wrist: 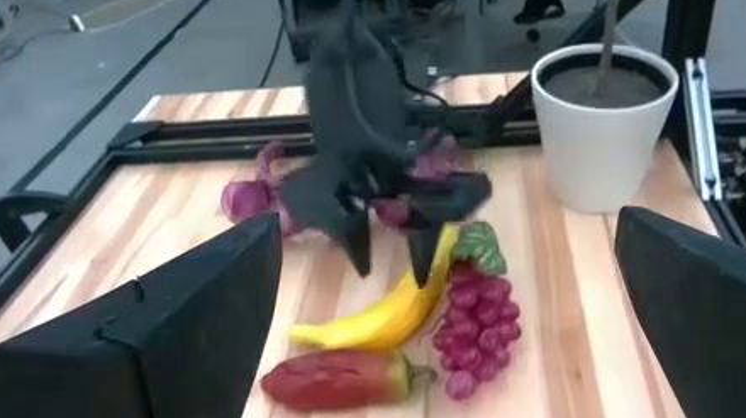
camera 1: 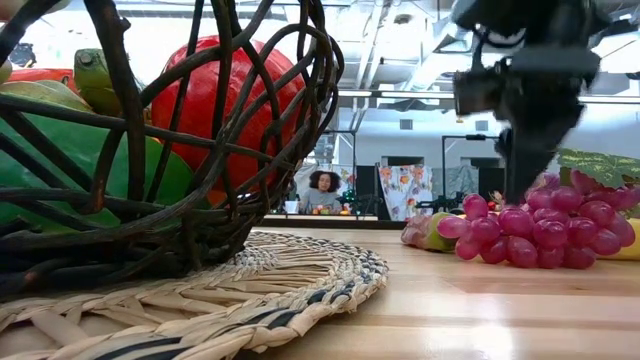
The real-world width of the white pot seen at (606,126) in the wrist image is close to 4.8 inches.
